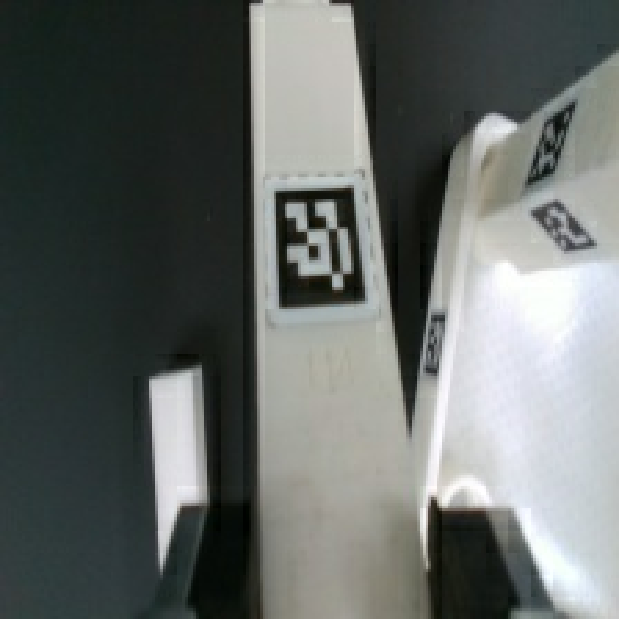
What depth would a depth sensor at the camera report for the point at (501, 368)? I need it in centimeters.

It's roughly 26.2cm from the lens.

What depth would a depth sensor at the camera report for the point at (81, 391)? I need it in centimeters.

It's roughly 24.2cm from the lens.

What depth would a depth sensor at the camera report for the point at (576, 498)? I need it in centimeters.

It's roughly 26.6cm from the lens.

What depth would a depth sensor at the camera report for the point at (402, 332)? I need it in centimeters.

It's roughly 25.9cm from the lens.

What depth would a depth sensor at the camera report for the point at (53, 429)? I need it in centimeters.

It's roughly 24.0cm from the lens.

